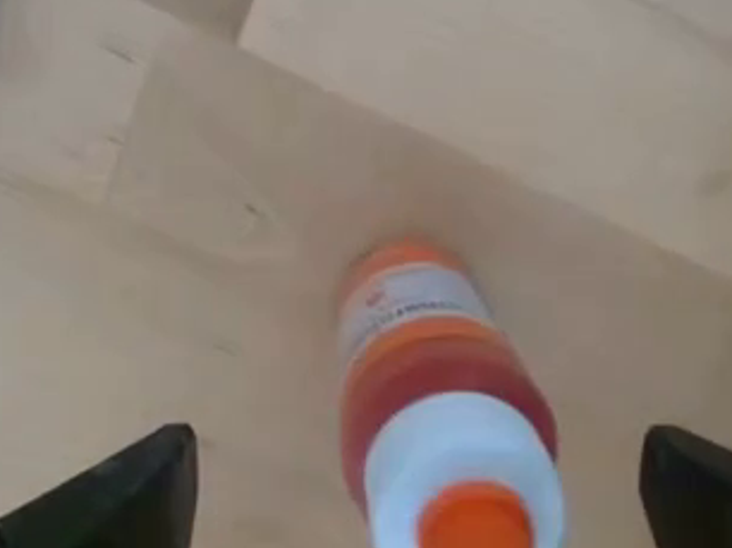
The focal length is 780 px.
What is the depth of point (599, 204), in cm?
18.6
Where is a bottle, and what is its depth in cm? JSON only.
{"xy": [448, 427], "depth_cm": 10.6}
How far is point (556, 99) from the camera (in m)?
0.178
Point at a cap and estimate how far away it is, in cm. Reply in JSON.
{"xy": [474, 522], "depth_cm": 9.6}
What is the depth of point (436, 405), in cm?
11.1
